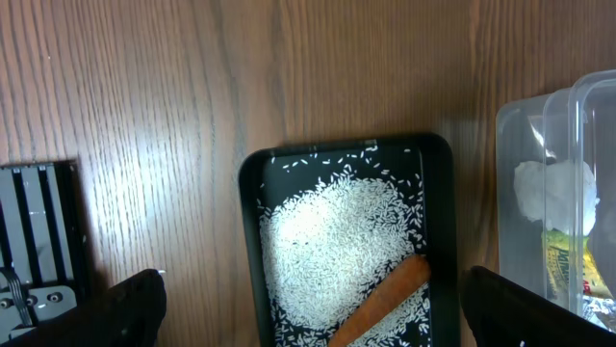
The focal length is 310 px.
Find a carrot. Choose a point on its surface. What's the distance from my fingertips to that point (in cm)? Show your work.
Where the fingertips would meet: pixel (307, 285), depth ≈ 9.5 cm
Carrot: pixel (409, 275), depth ≈ 30.0 cm
Ahead = object depth − fingertip depth = 30.0 − 9.5 = 20.5 cm
Right of the fingertips ≈ 9.6 cm
Down from the fingertips ≈ 6.3 cm
Straight-line distance = √(ahead² + right² + down²) = √(20.5² + 9.6² + 6.3²) = 23.5 cm
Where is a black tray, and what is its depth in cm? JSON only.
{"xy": [430, 160], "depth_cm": 30.4}
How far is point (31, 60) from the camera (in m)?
0.27
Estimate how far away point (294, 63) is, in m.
0.29
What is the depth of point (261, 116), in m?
0.29
